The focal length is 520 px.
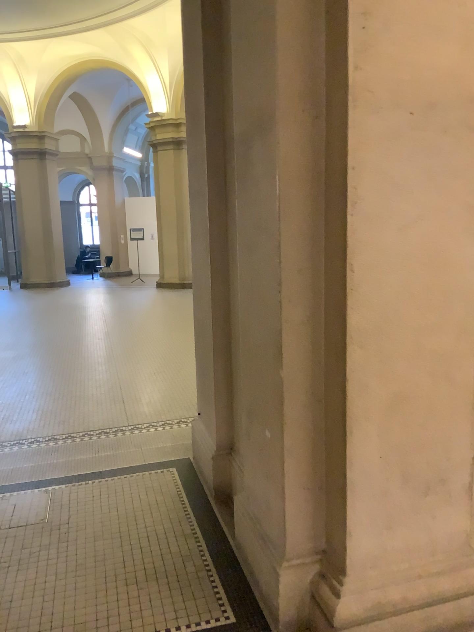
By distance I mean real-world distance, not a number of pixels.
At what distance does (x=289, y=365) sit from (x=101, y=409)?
2937 millimetres

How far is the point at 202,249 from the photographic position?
115 inches

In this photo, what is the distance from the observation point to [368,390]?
1849 mm

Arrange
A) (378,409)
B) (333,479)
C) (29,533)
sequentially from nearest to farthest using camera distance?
(378,409) → (333,479) → (29,533)

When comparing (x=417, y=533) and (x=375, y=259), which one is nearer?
(x=375, y=259)

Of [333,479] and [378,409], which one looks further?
[333,479]

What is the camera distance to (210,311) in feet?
9.71

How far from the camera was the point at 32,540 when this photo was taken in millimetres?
2654

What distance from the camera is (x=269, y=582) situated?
2092 millimetres

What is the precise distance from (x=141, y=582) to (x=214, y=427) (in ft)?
3.24

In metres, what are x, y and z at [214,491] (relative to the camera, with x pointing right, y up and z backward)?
(-0.12, -1.06, -3.06)

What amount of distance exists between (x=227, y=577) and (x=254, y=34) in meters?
2.26

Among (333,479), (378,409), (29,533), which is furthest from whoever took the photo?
(29,533)

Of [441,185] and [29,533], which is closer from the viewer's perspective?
[441,185]

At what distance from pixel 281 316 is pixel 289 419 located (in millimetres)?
402

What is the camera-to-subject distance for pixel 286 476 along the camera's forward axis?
2.02 meters

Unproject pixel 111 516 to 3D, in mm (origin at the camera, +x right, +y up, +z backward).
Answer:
(-683, -1132, -2871)

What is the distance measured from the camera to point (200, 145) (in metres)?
2.94

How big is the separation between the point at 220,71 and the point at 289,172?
48.9 inches

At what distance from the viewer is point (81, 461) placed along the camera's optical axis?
3572 millimetres

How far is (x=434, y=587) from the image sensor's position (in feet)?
6.47

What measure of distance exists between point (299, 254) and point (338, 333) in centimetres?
32

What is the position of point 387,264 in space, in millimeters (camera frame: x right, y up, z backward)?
(521, 154, -1802)
